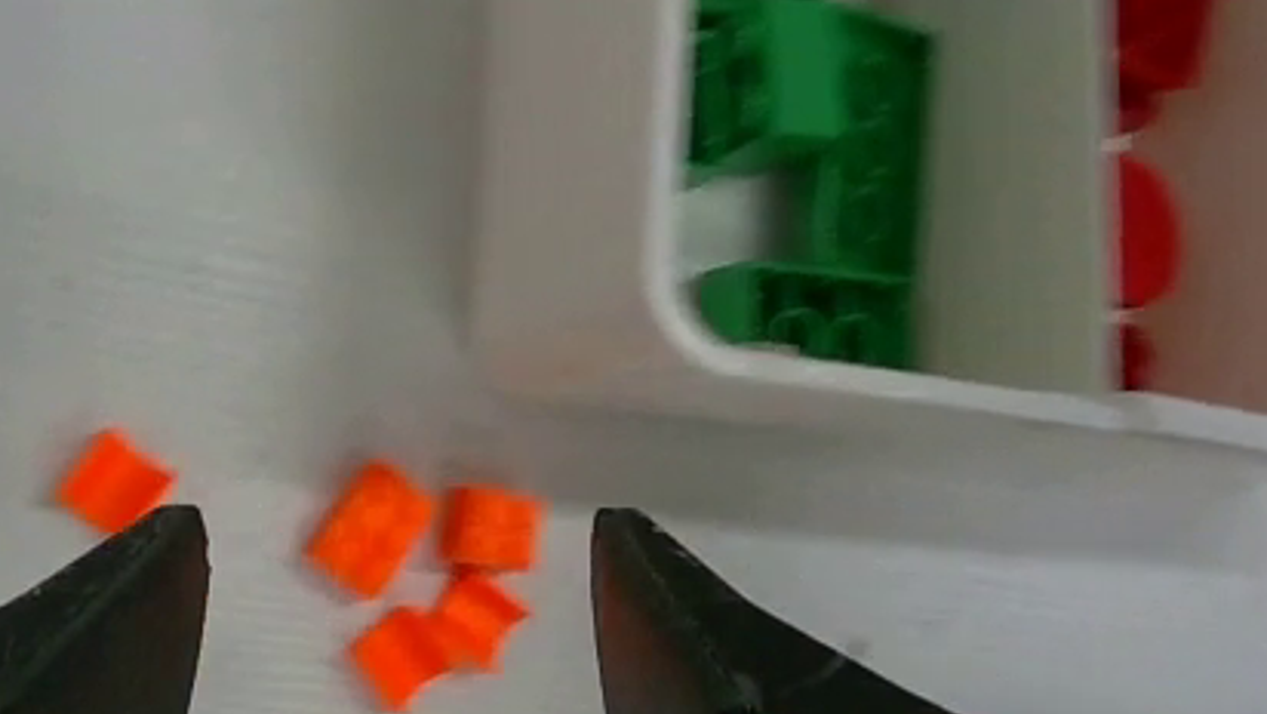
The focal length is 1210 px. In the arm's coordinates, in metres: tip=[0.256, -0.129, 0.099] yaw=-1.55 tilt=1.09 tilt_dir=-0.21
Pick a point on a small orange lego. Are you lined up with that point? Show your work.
Small orange lego: pixel (109, 490)
Where the gripper would land if it went straight down: (237, 554)
Error right in the picture ≈ -0.026 m
Error up in the picture ≈ 0.011 m
Picture right, in the arm's axes = (cos(yaw), sin(yaw)) = (cos(-1.55), sin(-1.55)) = (0.021, -1.000)
Picture up, in the arm's axes = (-sin(yaw), cos(yaw)) = (1.000, 0.021)
Move = error right · picture right + error up · picture up = -0.026 · (0.021, -1.000) + 0.011 · (1.000, 0.021) = (0.010, 0.026) m
Target = tip + move = (0.256, -0.129) + (0.010, 0.026) = (0.266, -0.103) m
Distance to move = √(0.010² + 0.026²) = 0.028 m
Lined up (within 0.02 m)? 0.028 ≥ 0.02, so no
